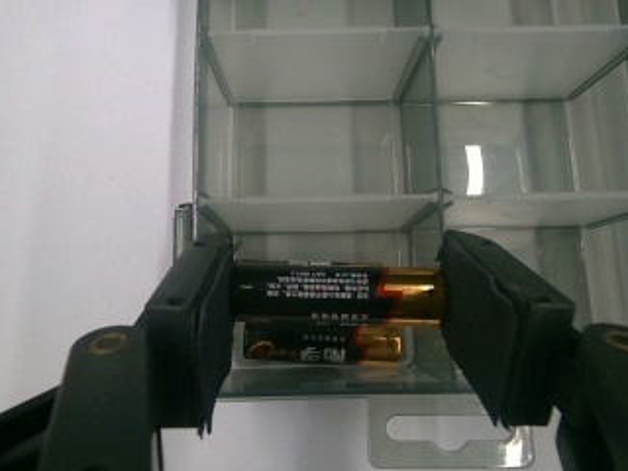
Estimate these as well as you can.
Prompt: How much distance separates the camera from point 299,55 in cm? Return JSON.
Response: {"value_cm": 12.9}

Prompt: How far into the scene is point 509,36, counting from the camera in cm? Return JSON.
Response: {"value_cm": 12.1}

Prompt: Please identify which of point 346,36 and point 411,234 is nearest the camera. Return JSON.
Response: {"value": "point 346,36"}

